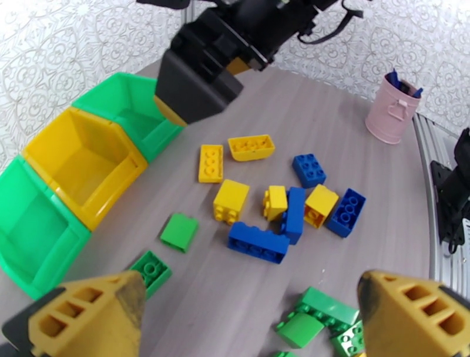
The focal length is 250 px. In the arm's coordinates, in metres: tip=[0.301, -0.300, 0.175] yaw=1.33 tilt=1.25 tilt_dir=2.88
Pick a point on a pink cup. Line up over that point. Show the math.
Pink cup: at (392, 109)
Spot straight below the gripper: (235, 331)
Gap right in the picture ≈ 0.278 m
Gap up in the picture ≈ 0.319 m
Picture right, in the arm's axes = (cos(yaw), sin(yaw)) = (cos(1.33), sin(1.33)) = (0.238, 0.971)
Picture up, in the arm's axes = (-sin(yaw), cos(yaw)) = (-0.971, 0.238)
Move = gap right × picture right + gap up × picture up = 0.278 × (0.238, 0.971) + 0.319 × (-0.971, 0.238) = (-0.244, 0.346) m
Goal = tip + move = (0.301, -0.300) + (-0.244, 0.346) = (0.057, 0.046) m
Distance to move = √((-0.244)² + 0.346²) = 0.423 m
Lined up already (within 0.02 m)? 0.423 ≥ 0.02, so no
